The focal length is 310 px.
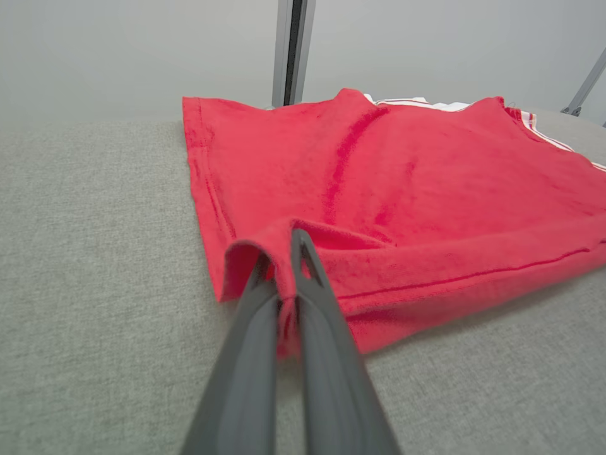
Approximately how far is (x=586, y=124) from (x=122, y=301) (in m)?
0.688

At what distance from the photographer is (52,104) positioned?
53.1 centimetres

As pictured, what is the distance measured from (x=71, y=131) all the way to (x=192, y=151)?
0.440 feet

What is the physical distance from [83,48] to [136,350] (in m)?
0.600

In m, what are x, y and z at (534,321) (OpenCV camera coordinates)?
(0.130, 0.053, 0.163)

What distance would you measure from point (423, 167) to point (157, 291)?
0.787ft

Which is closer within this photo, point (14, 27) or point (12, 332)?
point (12, 332)

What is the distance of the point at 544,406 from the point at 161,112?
696 mm

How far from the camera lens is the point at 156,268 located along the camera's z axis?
0.523ft

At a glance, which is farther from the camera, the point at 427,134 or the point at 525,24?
the point at 525,24

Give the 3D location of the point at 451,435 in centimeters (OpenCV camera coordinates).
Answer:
(6.2, 8.6, 11.9)

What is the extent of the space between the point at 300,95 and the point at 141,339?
670 mm

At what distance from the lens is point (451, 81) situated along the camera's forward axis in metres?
0.792

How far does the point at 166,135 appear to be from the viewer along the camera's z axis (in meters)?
0.283

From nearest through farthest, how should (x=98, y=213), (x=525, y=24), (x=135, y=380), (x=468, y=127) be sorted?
1. (x=135, y=380)
2. (x=98, y=213)
3. (x=468, y=127)
4. (x=525, y=24)

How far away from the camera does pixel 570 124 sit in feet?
1.527

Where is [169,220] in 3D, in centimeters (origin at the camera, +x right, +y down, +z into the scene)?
(-8.5, -0.5, 18.8)

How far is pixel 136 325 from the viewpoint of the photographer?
134 mm

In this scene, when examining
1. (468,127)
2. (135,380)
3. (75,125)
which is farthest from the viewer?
(468,127)

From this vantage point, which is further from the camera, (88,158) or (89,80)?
(89,80)

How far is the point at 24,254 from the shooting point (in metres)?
0.156

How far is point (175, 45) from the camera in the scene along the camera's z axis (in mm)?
543

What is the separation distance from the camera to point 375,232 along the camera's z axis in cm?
20.2
